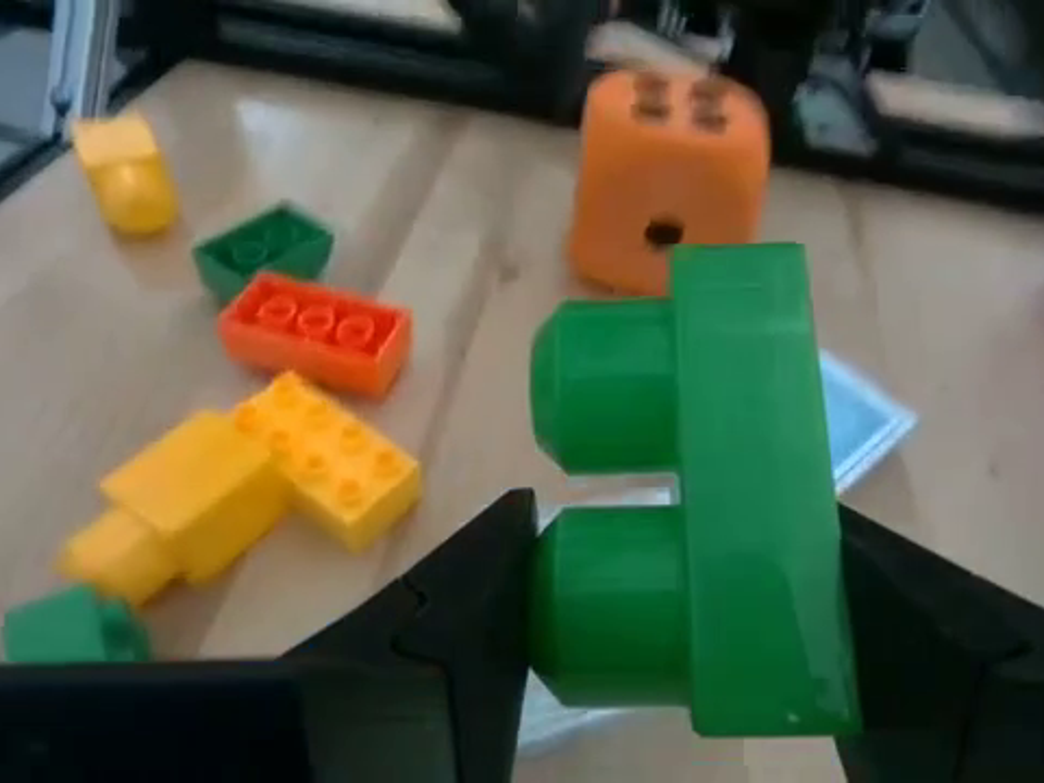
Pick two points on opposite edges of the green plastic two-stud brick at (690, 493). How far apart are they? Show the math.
True size ≈ 6.2 cm
Edges: (684, 246), (697, 729)
Apparent size = √((697 - 684)² + (729 - 246)²) = 483 px
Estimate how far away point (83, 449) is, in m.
0.240
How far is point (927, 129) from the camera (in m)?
0.464
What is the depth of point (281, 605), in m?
0.213
